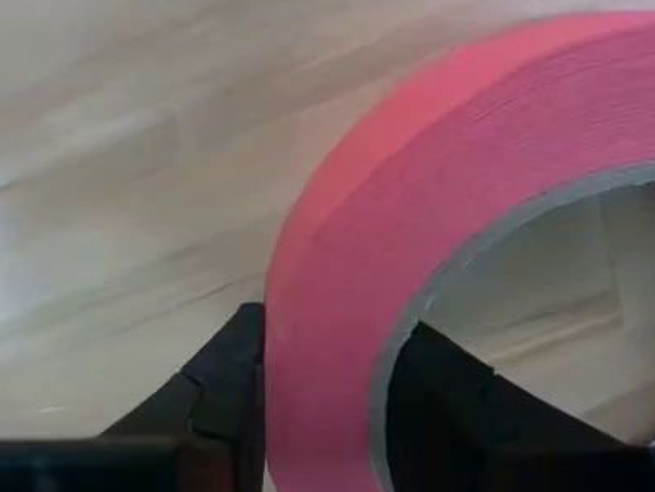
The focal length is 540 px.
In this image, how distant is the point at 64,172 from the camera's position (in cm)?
8.6

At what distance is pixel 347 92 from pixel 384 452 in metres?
0.056

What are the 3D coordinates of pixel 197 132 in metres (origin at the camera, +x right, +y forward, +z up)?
(-0.021, 0.086, 0.018)

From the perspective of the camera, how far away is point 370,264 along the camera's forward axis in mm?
71

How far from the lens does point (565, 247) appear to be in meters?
0.101

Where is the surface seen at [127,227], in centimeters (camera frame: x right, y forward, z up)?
(-3.5, 9.1, 0.3)

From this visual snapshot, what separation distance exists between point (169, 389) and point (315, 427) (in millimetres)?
24

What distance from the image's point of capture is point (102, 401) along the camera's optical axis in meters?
0.107

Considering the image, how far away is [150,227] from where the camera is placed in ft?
0.301

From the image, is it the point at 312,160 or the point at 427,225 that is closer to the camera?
the point at 427,225

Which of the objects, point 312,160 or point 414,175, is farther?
point 312,160

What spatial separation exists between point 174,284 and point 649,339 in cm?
9.2

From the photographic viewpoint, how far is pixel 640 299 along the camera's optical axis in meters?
0.108

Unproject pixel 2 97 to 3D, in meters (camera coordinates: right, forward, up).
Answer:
(-0.051, 0.080, 0.024)

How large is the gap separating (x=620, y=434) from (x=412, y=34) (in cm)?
9.3

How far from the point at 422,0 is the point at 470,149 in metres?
0.029

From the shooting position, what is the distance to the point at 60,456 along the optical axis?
3.3 centimetres

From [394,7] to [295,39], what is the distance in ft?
0.050

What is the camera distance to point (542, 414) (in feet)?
0.220

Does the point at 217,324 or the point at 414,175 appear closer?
the point at 414,175

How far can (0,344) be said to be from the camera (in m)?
0.099
